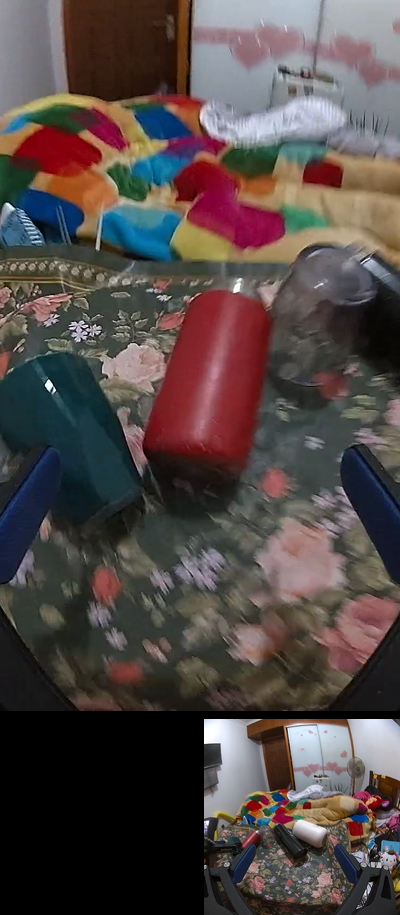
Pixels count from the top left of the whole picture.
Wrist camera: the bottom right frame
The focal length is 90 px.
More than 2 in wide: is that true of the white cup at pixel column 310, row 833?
yes
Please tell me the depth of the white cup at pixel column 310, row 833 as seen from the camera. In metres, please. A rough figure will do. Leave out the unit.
0.35
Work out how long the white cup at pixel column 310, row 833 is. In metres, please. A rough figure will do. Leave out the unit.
0.15
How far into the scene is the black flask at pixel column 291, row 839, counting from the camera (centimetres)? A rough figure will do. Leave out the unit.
35
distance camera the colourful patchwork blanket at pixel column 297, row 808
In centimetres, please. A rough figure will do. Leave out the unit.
87
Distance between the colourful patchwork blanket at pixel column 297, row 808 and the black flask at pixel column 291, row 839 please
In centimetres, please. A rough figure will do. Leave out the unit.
55
